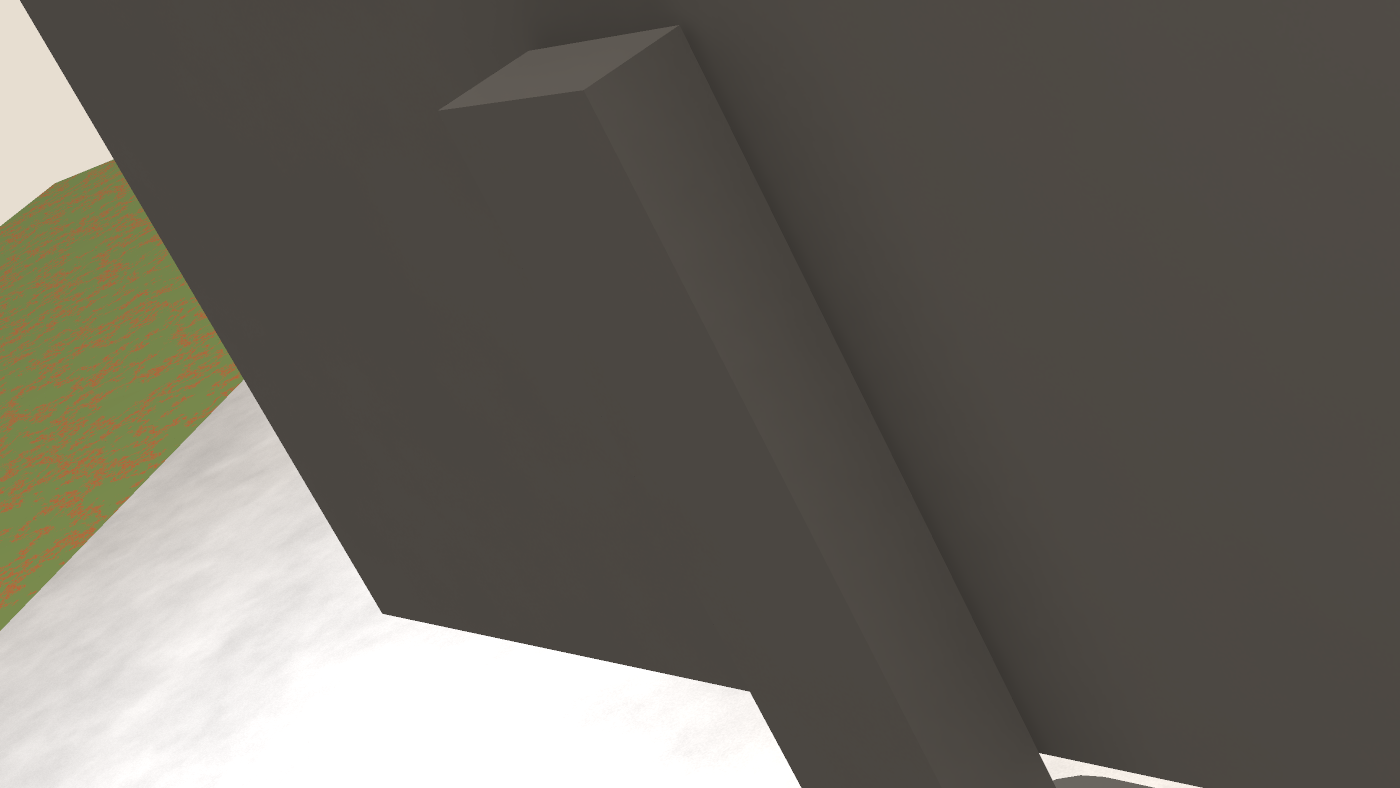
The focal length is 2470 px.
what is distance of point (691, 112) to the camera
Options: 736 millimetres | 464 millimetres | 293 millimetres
464 millimetres
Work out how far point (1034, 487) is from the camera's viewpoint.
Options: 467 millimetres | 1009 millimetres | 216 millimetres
467 millimetres
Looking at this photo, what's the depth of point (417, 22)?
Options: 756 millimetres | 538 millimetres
538 millimetres
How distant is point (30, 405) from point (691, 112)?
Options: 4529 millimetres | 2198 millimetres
4529 millimetres
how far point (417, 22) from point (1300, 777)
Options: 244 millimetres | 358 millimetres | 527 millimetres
244 millimetres
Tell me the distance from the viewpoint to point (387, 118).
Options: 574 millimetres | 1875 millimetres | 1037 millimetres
574 millimetres
